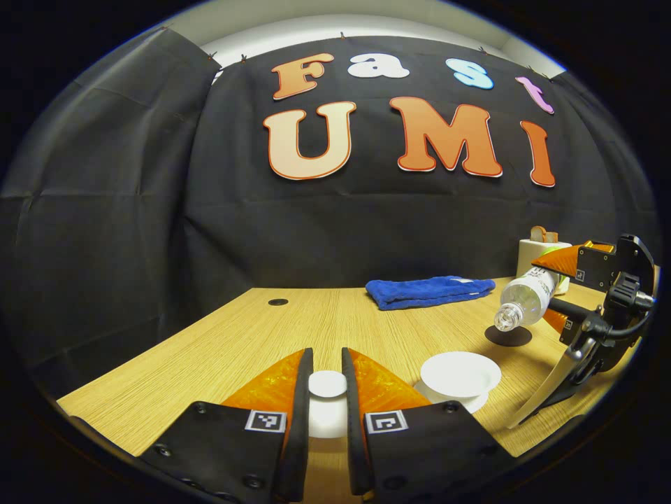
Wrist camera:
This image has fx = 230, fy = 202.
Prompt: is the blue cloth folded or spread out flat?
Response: folded

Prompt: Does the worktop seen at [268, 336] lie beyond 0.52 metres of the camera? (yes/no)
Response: no

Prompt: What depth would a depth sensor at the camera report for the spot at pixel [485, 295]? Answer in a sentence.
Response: The estimated depth of the spot at pixel [485, 295] from the camera is 0.562 metres.

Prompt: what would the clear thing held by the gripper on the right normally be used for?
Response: holding liquid

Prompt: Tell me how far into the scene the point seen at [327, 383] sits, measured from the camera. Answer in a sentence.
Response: From where the picture was taken, the point seen at [327, 383] is about 0.103 metres away.

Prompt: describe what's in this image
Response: A wrist-camera view of a gripper holding a white cylindrical object over a wooden table, with a second gripper holding a clear bottle on the right, a white bowl-like dish, a blue cloth, and letters reading "Fast UMI" on a black curtain behind.

